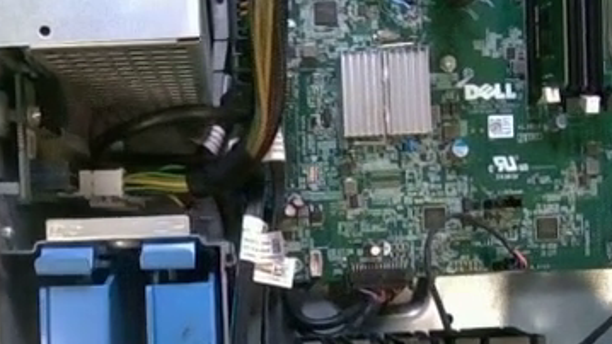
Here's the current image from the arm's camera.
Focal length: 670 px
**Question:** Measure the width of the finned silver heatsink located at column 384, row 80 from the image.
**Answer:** 0.043 m

